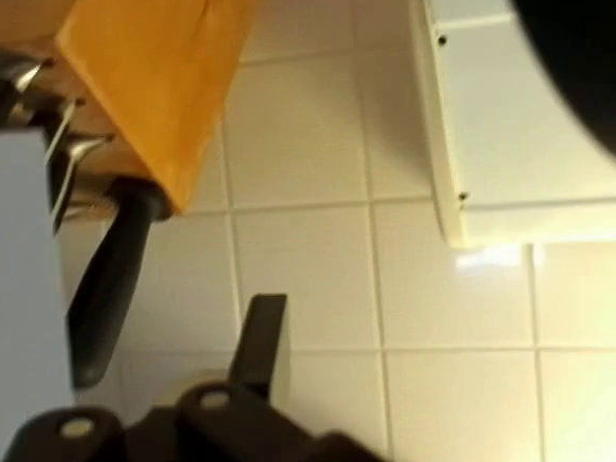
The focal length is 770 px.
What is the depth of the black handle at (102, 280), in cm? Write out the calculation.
Real size ≈ 2.3 cm
Edges: (84, 274), (133, 291)
Size in pixels = √((133 - 84)² + (291 - 274)²) = 52 px
Distance from the camera = focal length × real size / size in pixels = 770 × 2.3 / 52 = 34.1 cm
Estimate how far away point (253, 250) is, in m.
0.616
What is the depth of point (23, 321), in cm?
23.4
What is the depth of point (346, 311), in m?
0.599
